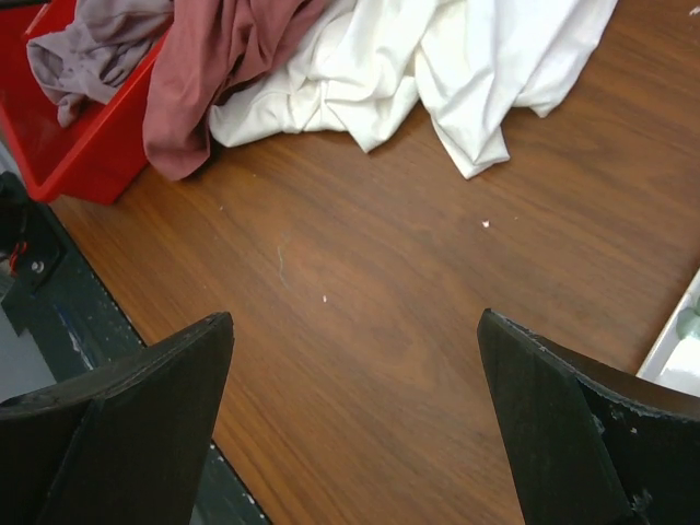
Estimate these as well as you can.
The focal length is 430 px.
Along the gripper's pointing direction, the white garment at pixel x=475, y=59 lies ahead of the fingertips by 22.1 centimetres.
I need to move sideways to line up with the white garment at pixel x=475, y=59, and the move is 8.2 centimetres right.
